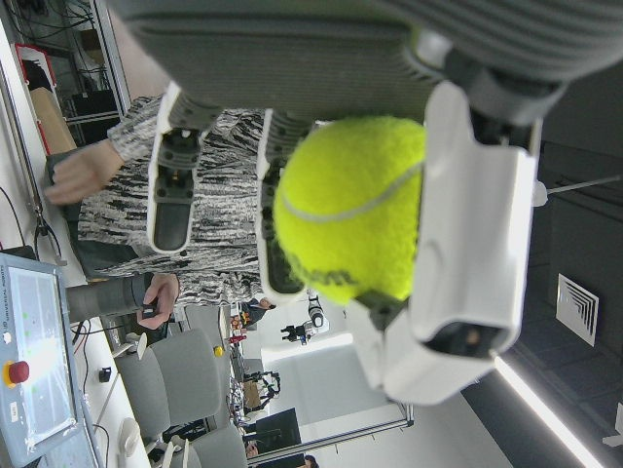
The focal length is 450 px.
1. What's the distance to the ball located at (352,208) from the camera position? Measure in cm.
10.3 cm
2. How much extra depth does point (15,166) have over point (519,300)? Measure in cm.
80.2 cm
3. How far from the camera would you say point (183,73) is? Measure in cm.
9.0 cm
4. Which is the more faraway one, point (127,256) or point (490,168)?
point (127,256)
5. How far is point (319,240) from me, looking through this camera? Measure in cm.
10.9 cm
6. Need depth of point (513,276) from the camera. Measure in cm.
7.1 cm
